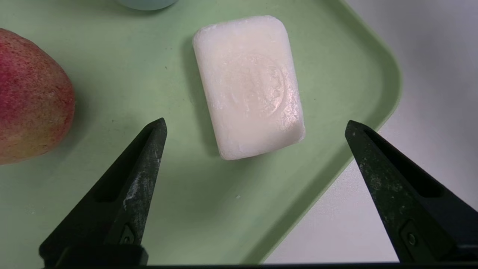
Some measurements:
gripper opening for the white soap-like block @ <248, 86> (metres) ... 0.059
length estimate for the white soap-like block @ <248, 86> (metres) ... 0.084
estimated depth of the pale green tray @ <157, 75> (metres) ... 0.170
